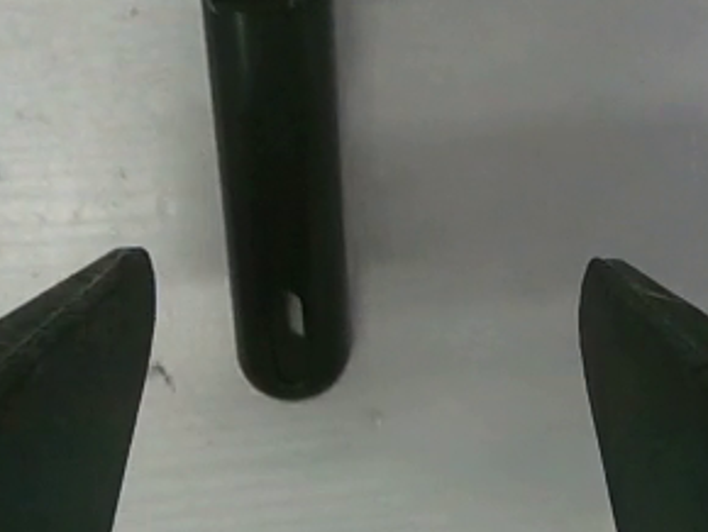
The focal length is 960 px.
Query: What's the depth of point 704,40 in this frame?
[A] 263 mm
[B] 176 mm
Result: B
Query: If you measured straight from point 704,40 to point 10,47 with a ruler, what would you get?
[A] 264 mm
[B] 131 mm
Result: B
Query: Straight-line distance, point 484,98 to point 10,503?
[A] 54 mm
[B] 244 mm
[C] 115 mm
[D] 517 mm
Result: C
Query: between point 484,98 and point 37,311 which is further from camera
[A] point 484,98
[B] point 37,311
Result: A
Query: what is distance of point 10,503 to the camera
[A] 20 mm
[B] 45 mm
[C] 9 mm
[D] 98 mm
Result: D
